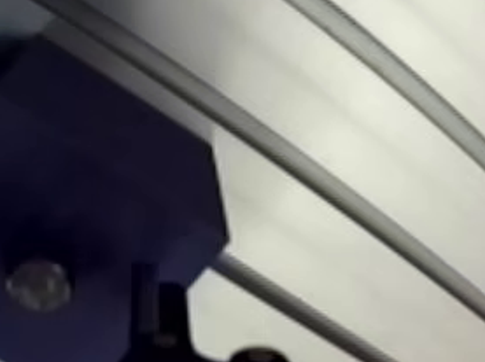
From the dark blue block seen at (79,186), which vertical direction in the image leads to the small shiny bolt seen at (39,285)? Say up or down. down
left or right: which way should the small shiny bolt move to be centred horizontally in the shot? right
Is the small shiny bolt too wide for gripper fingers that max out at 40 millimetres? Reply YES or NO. NO
